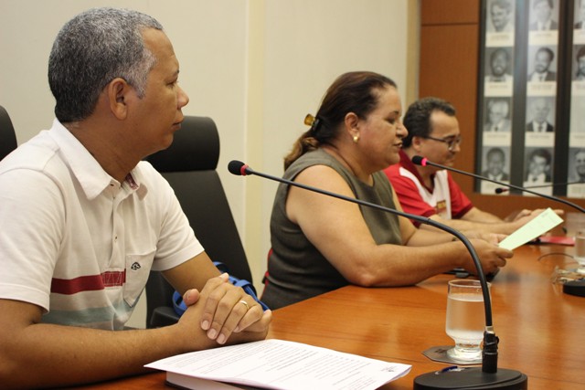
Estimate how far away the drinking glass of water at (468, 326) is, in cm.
133.2
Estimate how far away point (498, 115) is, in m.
5.25
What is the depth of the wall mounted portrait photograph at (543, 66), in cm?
514.1
